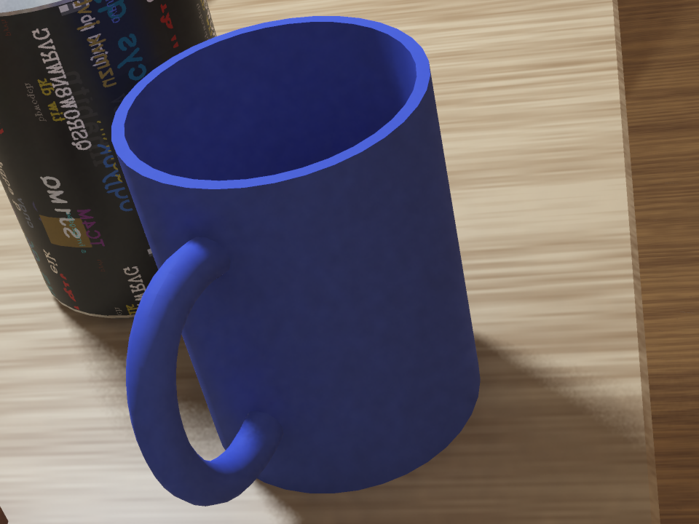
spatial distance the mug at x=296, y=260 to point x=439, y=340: 50 mm
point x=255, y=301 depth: 260 mm
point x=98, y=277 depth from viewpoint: 352 mm
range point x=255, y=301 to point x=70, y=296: 122 mm
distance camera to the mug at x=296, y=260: 252 mm
